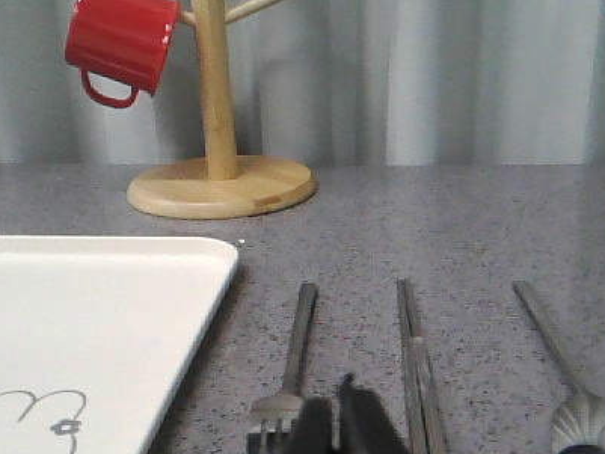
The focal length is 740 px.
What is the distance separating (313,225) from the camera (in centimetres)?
52.1

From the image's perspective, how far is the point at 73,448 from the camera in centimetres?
28.6

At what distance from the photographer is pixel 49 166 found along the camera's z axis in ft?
2.291

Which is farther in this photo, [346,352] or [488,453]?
[346,352]

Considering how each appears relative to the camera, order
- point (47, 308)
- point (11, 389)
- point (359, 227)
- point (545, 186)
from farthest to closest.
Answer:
point (545, 186) → point (359, 227) → point (47, 308) → point (11, 389)

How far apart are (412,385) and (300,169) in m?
0.321

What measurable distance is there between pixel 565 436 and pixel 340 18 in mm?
451

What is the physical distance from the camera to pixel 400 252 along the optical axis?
1.531 ft

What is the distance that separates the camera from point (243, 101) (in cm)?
67.4

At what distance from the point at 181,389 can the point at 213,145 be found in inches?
11.75

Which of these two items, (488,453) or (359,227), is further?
(359,227)

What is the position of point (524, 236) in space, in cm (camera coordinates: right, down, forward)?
(14.7, 0.6, 48.7)

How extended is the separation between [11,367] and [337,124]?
15.71 inches

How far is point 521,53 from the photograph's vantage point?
630 mm

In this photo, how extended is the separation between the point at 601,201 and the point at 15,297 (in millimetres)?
408

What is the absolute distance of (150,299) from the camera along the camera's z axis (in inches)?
16.13

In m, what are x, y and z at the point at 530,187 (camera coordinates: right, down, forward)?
(0.182, -0.031, 0.590)

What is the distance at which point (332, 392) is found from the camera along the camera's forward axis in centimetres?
31.8

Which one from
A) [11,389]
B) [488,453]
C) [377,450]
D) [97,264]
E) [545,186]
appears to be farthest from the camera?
[545,186]

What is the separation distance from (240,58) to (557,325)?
1.293 feet

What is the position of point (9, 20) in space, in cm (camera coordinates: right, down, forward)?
(-26.1, -18.4, 68.3)

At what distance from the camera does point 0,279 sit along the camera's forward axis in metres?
0.439

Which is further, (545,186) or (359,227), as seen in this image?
(545,186)
